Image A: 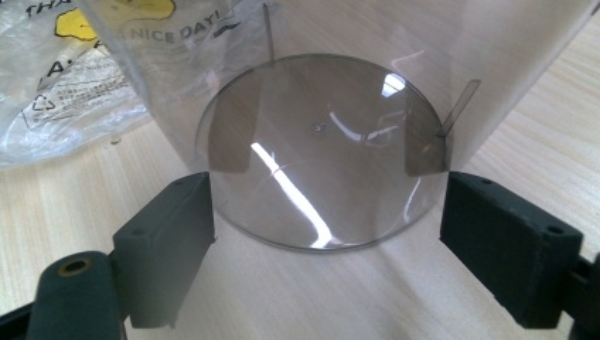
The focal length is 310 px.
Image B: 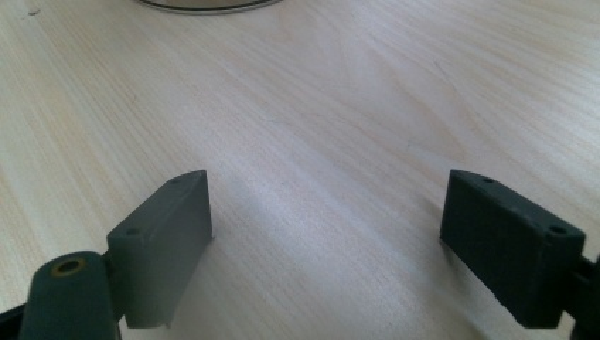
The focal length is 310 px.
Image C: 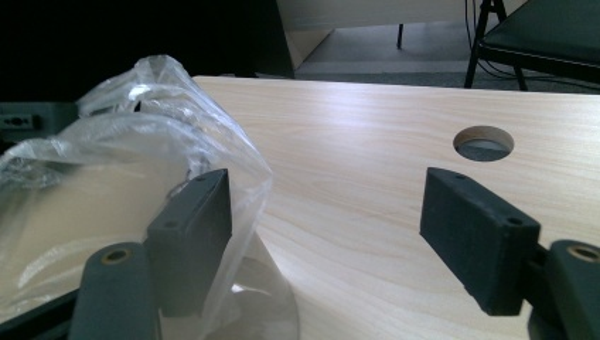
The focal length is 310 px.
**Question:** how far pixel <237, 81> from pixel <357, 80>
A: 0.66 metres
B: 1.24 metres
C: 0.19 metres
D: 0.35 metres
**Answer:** B: 1.24 metres

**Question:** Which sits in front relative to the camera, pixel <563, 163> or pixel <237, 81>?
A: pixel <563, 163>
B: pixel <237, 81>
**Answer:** A: pixel <563, 163>

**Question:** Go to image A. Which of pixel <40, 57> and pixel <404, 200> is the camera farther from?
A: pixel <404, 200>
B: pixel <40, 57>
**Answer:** B: pixel <40, 57>

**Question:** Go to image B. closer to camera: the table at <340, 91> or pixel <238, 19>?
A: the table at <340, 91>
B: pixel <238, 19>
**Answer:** A: the table at <340, 91>

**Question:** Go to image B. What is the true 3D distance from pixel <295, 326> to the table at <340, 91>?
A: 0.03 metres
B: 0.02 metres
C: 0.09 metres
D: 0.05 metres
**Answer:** C: 0.09 metres

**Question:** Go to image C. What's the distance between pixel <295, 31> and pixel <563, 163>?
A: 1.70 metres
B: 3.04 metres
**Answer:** A: 1.70 metres

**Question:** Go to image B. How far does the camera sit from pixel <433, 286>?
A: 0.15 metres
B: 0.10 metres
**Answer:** B: 0.10 metres

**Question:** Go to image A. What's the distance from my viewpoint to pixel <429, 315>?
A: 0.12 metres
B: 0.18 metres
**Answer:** A: 0.12 metres

